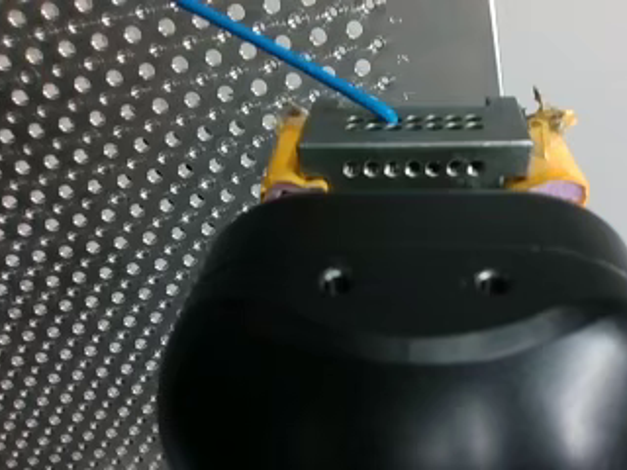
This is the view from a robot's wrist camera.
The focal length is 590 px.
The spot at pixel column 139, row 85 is 0.0 cm above the tabletop.
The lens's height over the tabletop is 33.8 cm.
